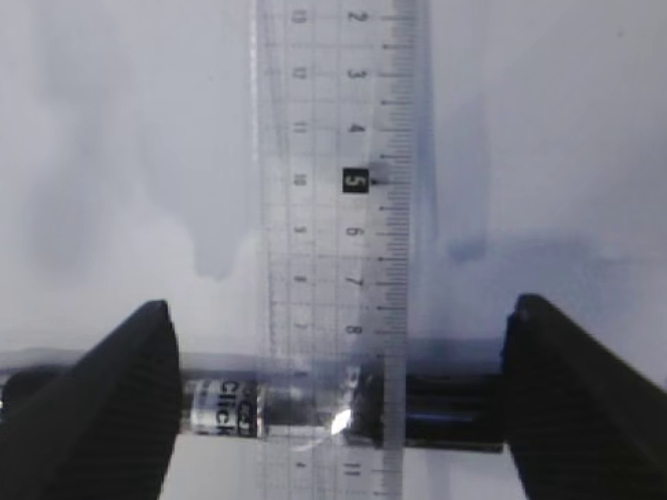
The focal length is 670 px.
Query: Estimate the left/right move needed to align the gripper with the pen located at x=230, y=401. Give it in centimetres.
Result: left by 2.2 centimetres
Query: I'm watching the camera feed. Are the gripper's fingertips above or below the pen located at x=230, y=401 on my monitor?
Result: above
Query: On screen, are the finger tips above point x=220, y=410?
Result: yes
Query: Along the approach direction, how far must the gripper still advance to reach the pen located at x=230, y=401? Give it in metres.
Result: 0.013 metres
